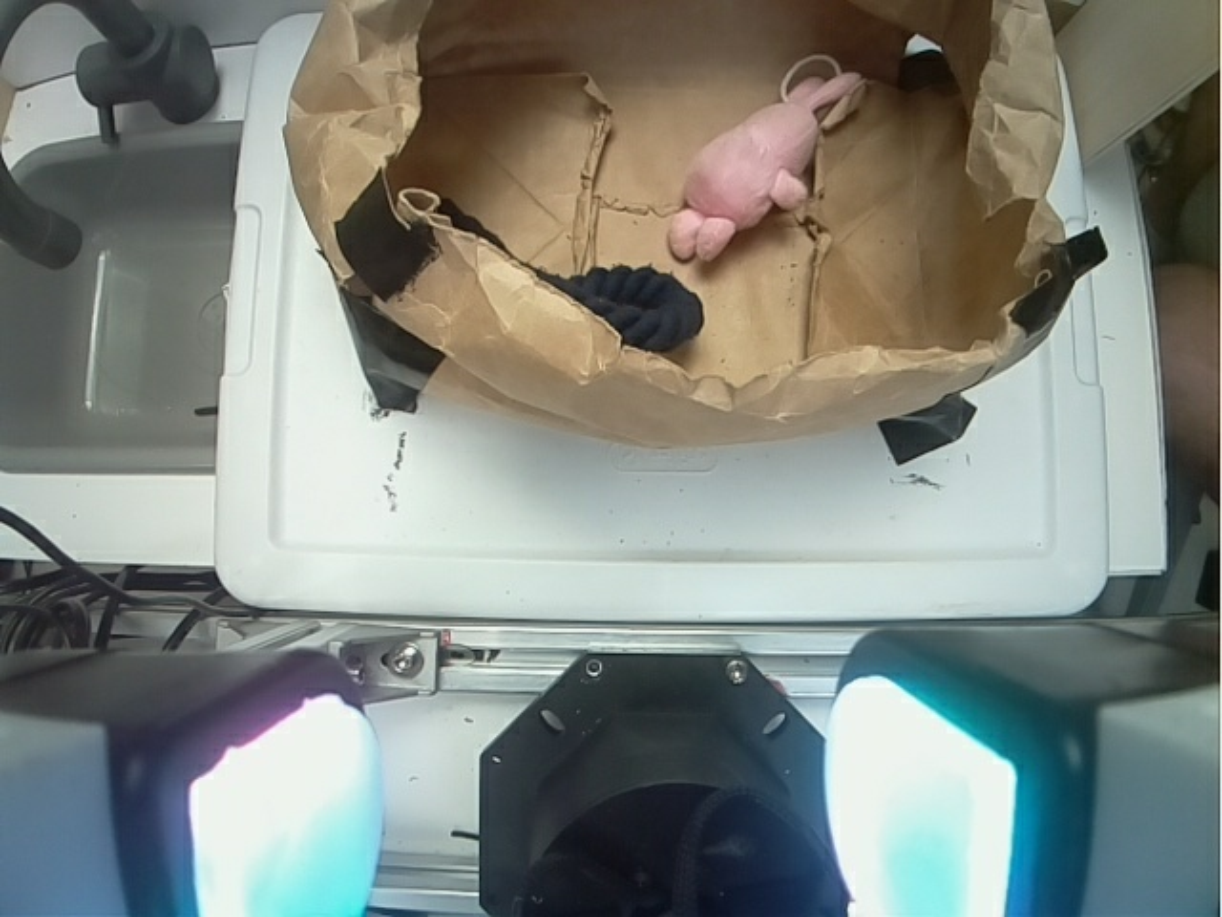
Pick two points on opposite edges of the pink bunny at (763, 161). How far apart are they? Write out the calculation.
Physical span ≈ 4.3 cm
Opposite edges: (739, 124), (794, 209)
Apparent span = √((794 − 739)² + (209 − 124)²) = 101 px
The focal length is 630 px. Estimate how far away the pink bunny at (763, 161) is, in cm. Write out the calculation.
Distance = focal length × physical span / apparent span = 630 × 4.3 / 101 = 26.8 cm
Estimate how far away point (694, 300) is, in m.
0.26
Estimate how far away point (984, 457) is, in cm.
28.4
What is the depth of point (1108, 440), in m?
0.28
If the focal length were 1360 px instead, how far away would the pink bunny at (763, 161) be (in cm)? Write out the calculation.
Distance = focal length × physical span / apparent span = 1360 × 4.3 / 101 = 57.9 cm
